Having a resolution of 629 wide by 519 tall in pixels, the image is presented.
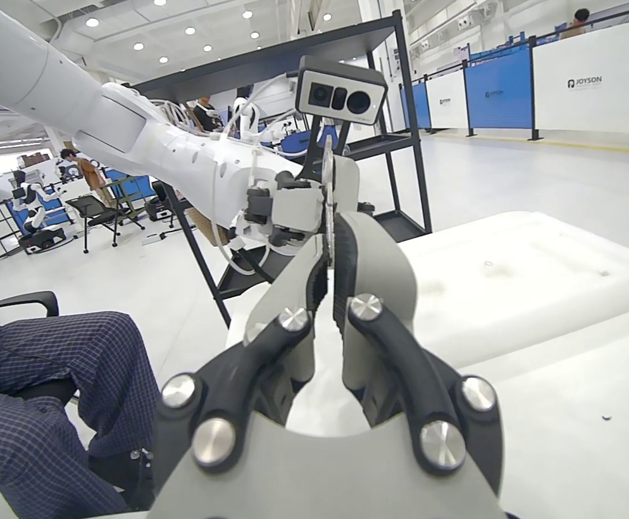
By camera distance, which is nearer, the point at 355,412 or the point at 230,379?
the point at 230,379

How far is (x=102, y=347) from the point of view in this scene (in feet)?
2.496

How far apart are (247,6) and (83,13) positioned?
258.9cm

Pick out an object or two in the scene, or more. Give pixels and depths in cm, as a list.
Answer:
- black shelf rack (402, 142): 83.3 cm

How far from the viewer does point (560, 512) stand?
186 mm

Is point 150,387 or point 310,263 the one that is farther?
point 150,387

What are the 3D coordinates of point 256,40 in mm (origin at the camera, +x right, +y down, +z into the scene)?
(-1227, -4415, 5826)

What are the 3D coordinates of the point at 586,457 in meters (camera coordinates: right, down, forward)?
(0.202, 0.151, 0.206)

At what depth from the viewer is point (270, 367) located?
0.266ft

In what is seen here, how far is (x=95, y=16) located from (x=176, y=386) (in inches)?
269.16

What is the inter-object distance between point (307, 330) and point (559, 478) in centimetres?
25.4

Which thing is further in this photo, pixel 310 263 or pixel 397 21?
pixel 397 21

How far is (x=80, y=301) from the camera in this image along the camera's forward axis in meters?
2.235

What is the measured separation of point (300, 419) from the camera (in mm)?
320

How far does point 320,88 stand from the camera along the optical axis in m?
0.211

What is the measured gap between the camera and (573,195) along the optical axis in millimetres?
1800

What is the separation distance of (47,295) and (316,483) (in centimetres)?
106.6

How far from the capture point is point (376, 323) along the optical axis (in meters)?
0.085
